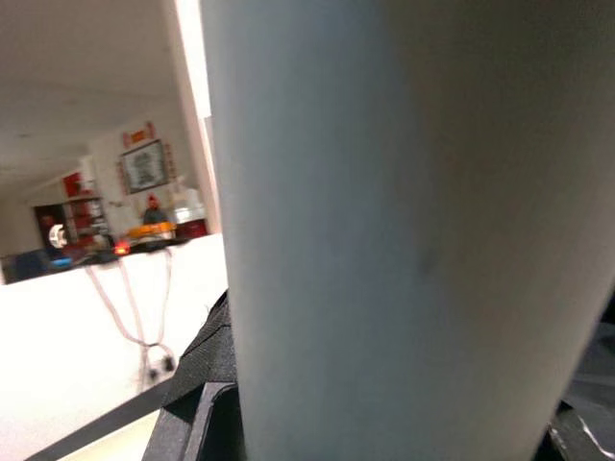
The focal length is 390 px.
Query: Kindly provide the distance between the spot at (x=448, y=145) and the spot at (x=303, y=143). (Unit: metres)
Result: I'd say 0.017 m.
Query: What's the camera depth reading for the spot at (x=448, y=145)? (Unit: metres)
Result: Somewhere near 0.043 m.
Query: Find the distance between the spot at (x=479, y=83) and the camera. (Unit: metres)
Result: About 0.041 m.
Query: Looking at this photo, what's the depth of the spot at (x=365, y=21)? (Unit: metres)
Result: It's 0.041 m away.
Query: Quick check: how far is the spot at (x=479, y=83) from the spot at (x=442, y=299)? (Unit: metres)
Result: Just about 0.026 m.
